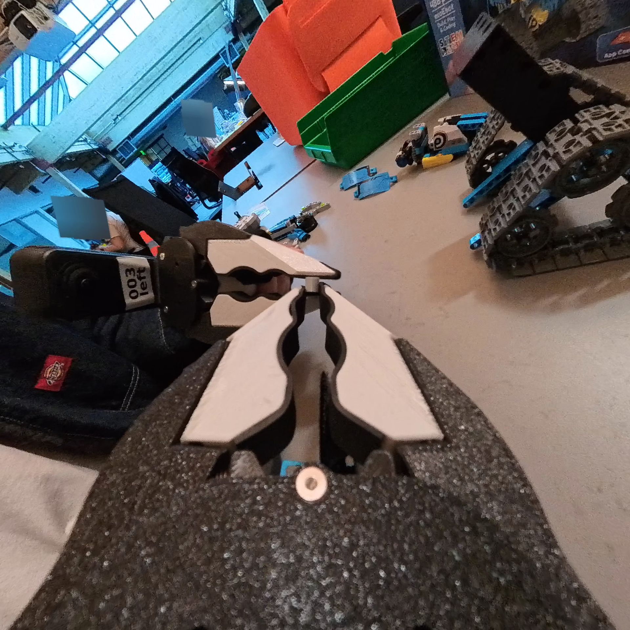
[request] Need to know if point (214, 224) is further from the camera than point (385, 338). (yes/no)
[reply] Yes
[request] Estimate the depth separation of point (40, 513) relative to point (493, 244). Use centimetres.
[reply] 3.8 cm
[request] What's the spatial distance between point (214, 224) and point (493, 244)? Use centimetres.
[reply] 19.5 cm
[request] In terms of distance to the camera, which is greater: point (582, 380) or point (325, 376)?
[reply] Point (325, 376)
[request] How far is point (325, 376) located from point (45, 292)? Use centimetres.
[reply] 19.3 cm
